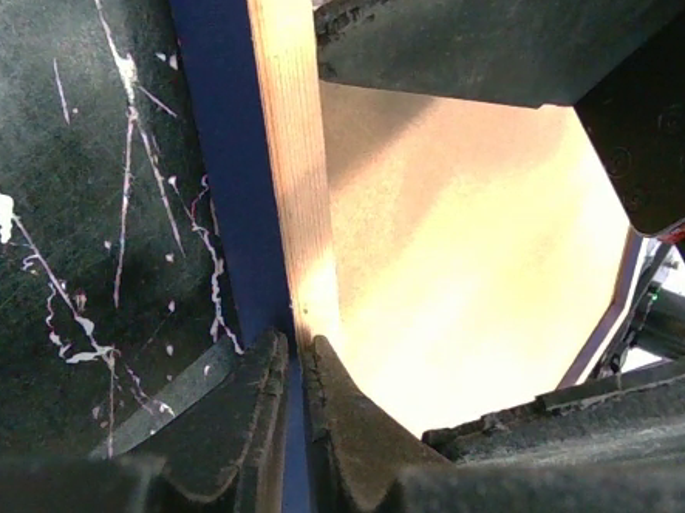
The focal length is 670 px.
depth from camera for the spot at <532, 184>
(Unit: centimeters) 26.5
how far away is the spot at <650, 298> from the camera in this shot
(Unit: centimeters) 62.9
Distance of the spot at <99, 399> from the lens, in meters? 0.128
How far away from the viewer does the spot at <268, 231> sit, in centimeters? 12.7
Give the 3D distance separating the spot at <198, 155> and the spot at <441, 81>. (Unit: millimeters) 52
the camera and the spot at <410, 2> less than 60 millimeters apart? no
